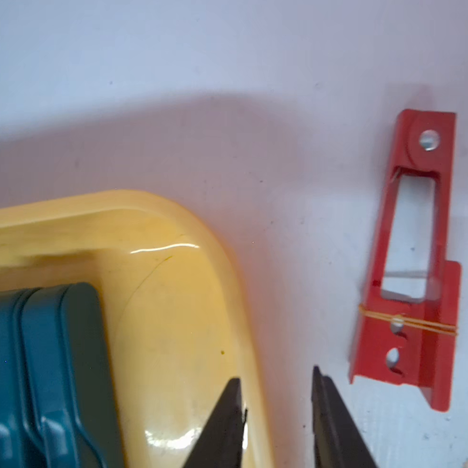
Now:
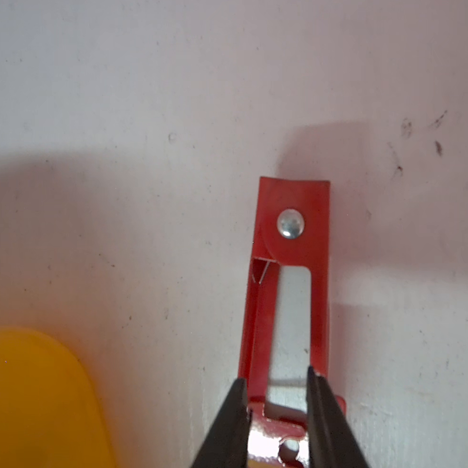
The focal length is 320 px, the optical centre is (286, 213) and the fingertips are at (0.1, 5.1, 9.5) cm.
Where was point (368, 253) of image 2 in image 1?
[463, 178]
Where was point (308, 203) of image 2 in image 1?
[440, 127]
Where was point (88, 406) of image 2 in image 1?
[239, 287]
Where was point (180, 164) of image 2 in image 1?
[323, 106]
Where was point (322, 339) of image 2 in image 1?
[442, 227]
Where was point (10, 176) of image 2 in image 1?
[179, 108]
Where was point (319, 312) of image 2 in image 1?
[443, 209]
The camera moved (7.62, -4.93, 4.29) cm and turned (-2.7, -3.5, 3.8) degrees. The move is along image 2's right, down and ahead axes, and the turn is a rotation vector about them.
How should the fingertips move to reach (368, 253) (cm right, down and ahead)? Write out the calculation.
In image 1: (463, 178)
Lens distortion: small
With the camera's turn undone = (463, 178) rotated by (2.7, 3.5, -3.8) degrees = (487, 148)
Disparity in x = 487 - 368 = 119 px
Pixels from centre = 487 - 286 = 201 px
Depth = (focal length · move right - pixels from centre · move ahead) / disparity = (320 · 7.62 - 201 · 4.29) / 119 = (2438.4 - 862.29) / 119 = 1576.11 / 119 = 13.2 cm
Right of the camera = (x - centre x) · depth / focal length = (368 - 286) · 13.2 / 320 = 3.4 cm
Down from the camera = (y - centre y) · depth / focal length = (253 - 213) · 13.2 / 320 = 1.6 cm
Offset = (right, down, depth) - fingertips = (3.4, 1.6, 13.2) - (0.1, 5.1, 9.5) = (3.3, -3.5, 3.7) cm
Would closing now pinch that exact spot? no
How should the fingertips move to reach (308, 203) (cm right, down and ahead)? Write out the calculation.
In image 1: (440, 127)
Lens distortion: small
With the camera's turn undone = (440, 127) rotated by (2.7, 3.5, -3.8) degrees = (460, 96)
Disparity in x = 460 - 308 = 152 px
Pixels from centre = 460 - 286 = 174 px
Depth = (focal length · move right - pixels from centre · move ahead) / disparity = (320 · 7.62 - 174 · 4.29) / 152 = (2438.4 - 746.46) / 152 = 1691.94 / 152 = 11.1 cm
Right of the camera = (x - centre x) · depth / focal length = (308 - 286) · 11.1 / 320 = 0.8 cm
Down from the camera = (y - centre y) · depth / focal length = (203 - 213) · 11.1 / 320 = -0.3 cm
Offset = (right, down, depth) - fingertips = (0.8, -0.3, 11.1) - (0.1, 5.1, 9.5) = (0.7, -5.4, 1.6) cm
Would closing now pinch that exact spot? no
